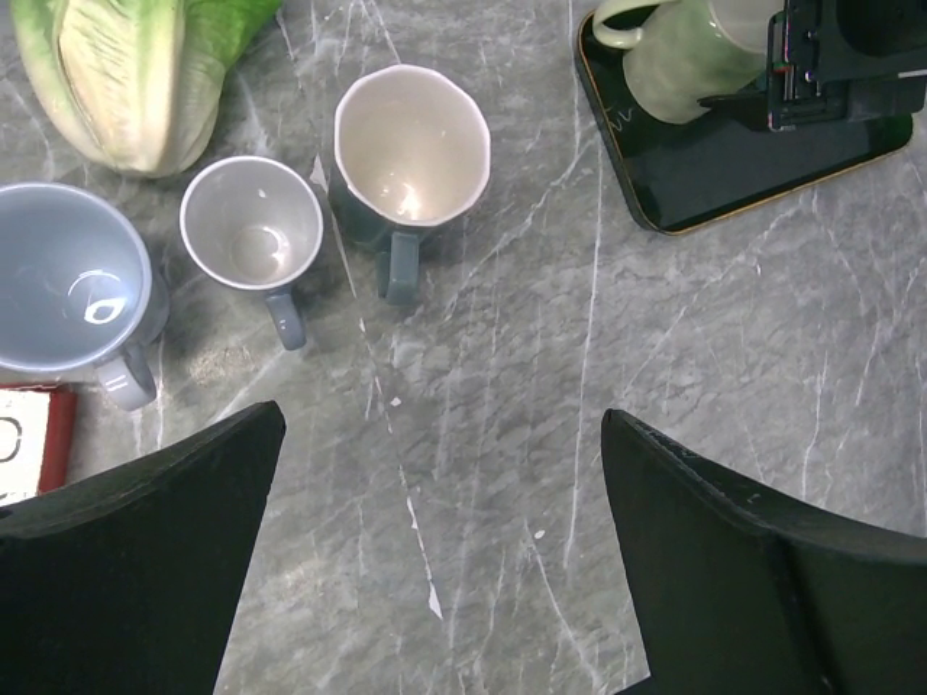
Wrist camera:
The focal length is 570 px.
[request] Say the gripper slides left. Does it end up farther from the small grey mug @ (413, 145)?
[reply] No.
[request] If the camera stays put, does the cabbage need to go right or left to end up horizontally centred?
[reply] right
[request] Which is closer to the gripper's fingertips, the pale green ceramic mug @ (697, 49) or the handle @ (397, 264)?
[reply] handle
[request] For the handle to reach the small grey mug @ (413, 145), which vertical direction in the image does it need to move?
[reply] up
